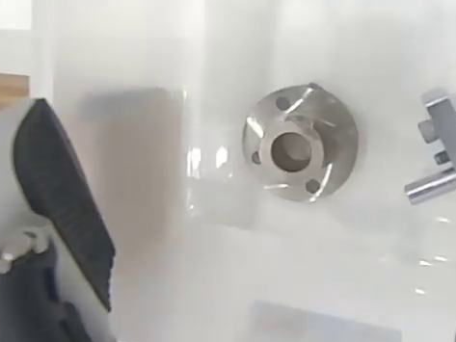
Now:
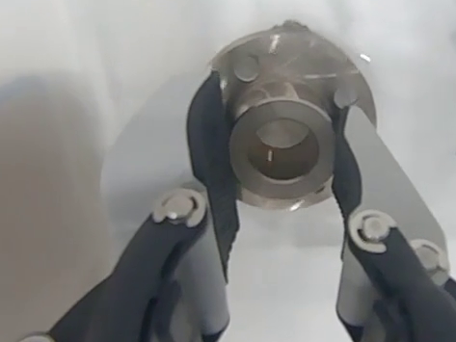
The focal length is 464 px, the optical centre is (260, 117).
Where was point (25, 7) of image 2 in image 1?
[169, 50]
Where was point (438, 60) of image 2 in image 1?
[403, 123]
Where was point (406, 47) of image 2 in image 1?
[382, 111]
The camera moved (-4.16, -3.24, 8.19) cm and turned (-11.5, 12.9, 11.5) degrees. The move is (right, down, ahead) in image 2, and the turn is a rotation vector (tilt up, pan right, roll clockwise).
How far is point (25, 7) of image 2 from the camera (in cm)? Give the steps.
Same point in image 1: (169, 50)
Lens distortion: too large to triangulate
Depth by eye ≈ 11.9 cm
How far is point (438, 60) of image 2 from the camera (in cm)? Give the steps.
Same point in image 1: (403, 123)
Lens distortion: small
Corrected for the turn = (403, 123) rotated by (11.5, -12.9, -11.5) degrees = (286, 13)
Parallax in x = 286 - 438 = -152 px
Pixels from centre = 286 - 260 = 26 px
Depth = (focal length * move right - pixels from centre * move ahead) / parallax = (464 * (-4.16) - 26 * 8.19) / (-152) = (-1930.24 - 212.94) / (-152) = -2143.18 / (-152) = 14.1 cm
